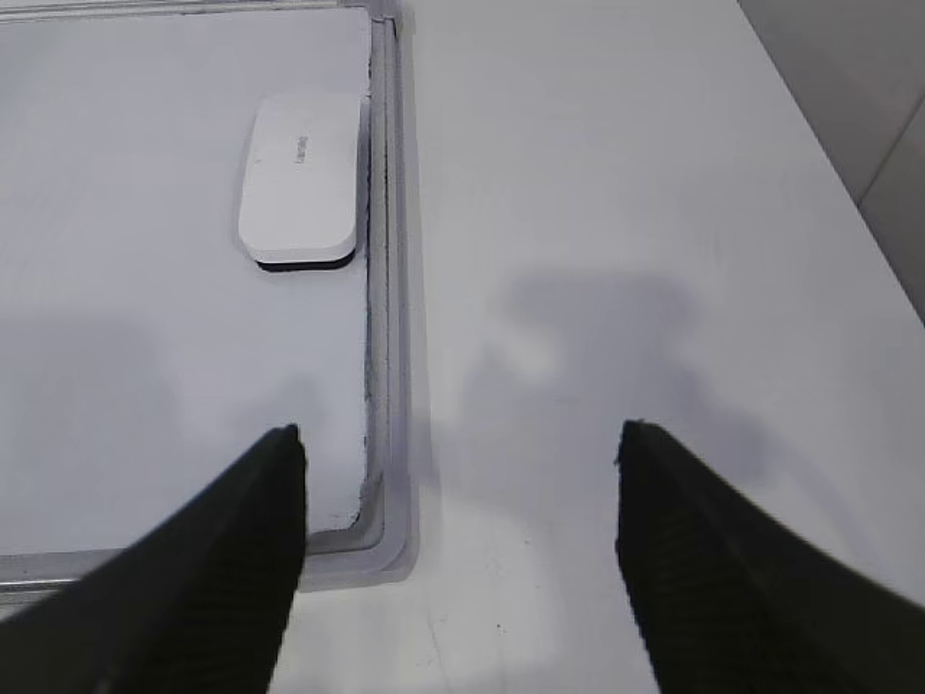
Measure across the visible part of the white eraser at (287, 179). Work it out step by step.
Real size ≈ 6.0 cm
Opposite edges: (244, 178), (356, 182)
Size in the image = √((356 - 244)² + (182 - 178)²) = 112 px
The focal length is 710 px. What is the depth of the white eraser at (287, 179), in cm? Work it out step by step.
Distance from the camera = focal length × real size / size in the image = 710 × 6.0 / 112 = 38.0 cm
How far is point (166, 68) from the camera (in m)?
0.493
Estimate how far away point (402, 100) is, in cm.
48.0
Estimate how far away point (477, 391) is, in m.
0.347
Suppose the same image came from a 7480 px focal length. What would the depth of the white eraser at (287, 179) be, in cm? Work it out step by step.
Distance from the camera = focal length × real size / size in the image = 7480 × 6.0 / 112 = 400.7 cm
